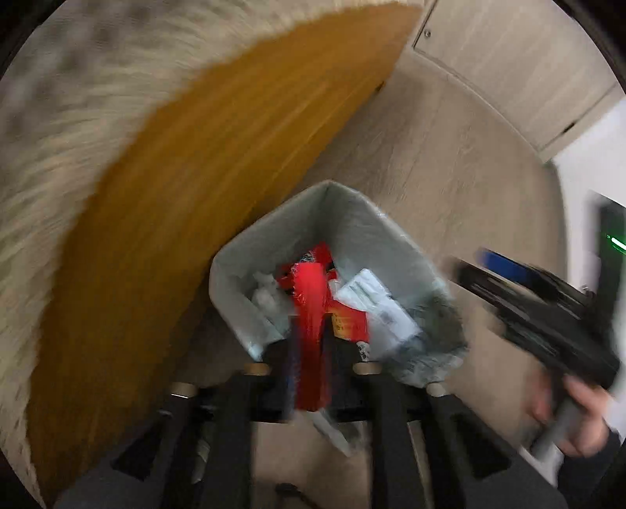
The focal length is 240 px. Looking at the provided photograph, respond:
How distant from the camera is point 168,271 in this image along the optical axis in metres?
0.150

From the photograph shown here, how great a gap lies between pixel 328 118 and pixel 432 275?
0.248 m

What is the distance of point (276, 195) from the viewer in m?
0.319

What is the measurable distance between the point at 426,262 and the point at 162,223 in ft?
0.829

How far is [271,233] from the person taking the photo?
25.9 centimetres

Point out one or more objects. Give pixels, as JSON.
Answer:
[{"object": "red crinkled plastic wrapper", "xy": [311, 337]}]

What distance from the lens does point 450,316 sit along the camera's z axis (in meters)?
0.251

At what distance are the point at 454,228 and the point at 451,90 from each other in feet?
2.310

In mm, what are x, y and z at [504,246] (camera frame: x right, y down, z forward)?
(550, -48, 516)

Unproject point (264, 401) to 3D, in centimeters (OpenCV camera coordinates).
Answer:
(-1.4, 4.4, 6.7)

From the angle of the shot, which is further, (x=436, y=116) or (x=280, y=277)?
(x=436, y=116)

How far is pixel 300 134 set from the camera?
0.789 feet

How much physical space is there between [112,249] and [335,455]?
1.567 feet

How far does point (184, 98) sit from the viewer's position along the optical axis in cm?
7.0

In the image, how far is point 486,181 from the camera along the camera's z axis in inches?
22.14

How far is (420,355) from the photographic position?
312mm

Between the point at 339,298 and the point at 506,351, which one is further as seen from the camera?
the point at 506,351
